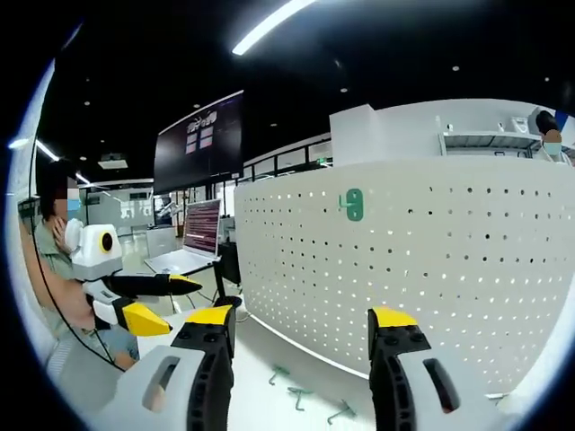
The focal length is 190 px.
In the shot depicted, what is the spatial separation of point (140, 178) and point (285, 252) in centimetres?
609.8

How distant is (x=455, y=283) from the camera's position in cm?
16.1

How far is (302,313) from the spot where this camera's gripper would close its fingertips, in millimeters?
253

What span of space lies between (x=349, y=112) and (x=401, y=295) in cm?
310.0

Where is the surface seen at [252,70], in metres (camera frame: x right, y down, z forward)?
(-0.591, -1.911, 1.798)

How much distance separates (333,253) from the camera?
0.934ft

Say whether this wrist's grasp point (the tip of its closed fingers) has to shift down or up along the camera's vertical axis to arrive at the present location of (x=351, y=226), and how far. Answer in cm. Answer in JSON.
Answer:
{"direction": "up", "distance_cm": 4.7}

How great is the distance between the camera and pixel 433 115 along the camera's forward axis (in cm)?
183.5

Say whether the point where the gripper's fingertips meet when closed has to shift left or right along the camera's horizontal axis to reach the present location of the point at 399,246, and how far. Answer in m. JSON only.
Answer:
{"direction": "right", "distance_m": 0.115}

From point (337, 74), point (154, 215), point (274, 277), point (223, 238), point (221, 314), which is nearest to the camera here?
point (221, 314)

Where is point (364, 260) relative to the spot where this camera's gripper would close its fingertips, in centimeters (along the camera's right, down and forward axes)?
(8.0, 0.0, 12.3)

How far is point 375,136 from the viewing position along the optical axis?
243.5cm

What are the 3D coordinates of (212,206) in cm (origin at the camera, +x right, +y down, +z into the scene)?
(-37.1, -6.0, 75.9)

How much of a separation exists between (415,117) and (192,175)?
2.81 metres

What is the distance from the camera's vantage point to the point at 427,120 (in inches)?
75.63

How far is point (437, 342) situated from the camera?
0.17m

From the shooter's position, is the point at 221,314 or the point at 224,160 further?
the point at 224,160

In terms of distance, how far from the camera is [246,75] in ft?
6.17

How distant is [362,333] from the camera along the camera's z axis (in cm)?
25.6

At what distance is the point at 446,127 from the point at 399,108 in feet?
3.20

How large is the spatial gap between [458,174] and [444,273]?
0.12m

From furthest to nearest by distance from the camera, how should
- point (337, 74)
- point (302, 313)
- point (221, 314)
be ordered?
point (337, 74) → point (302, 313) → point (221, 314)

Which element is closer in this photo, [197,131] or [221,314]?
[221,314]

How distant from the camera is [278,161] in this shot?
15.031ft

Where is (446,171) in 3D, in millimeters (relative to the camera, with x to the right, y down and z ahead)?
(169, -56, 163)

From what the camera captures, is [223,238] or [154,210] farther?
[154,210]

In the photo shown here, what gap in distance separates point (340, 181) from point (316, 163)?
3820mm
